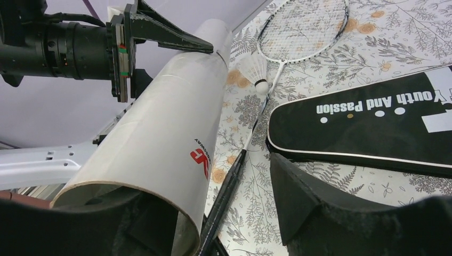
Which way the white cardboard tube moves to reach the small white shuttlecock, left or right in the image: right.
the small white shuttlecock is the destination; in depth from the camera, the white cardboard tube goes farther
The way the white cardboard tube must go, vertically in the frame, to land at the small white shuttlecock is up.
